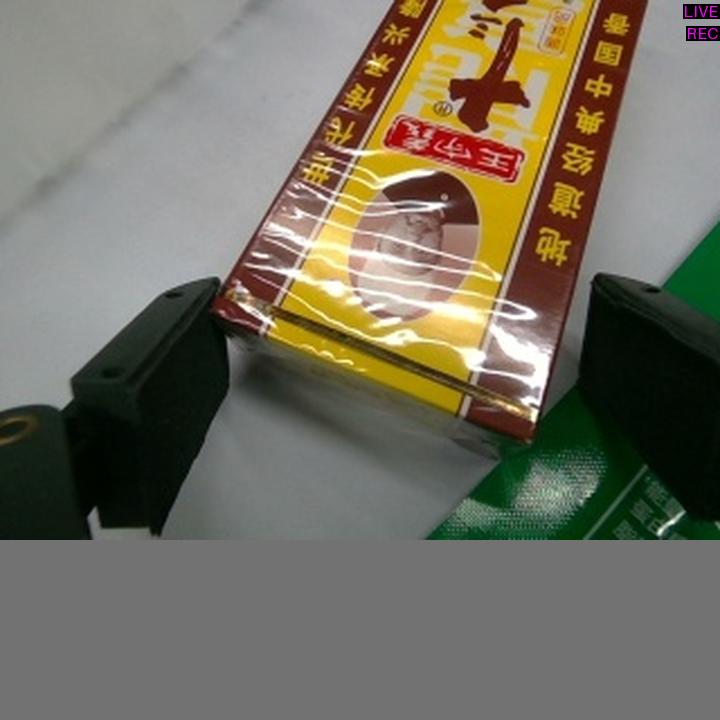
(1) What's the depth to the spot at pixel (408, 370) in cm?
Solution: 8 cm.
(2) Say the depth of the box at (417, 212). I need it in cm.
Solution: 8 cm.
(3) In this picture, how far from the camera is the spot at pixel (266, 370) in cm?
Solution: 11 cm.
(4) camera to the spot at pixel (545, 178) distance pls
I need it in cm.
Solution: 9 cm.
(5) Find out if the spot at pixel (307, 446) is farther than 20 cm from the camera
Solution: Nope.
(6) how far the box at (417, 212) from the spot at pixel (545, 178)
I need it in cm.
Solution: 3 cm.
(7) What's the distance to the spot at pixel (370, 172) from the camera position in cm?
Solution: 9 cm.
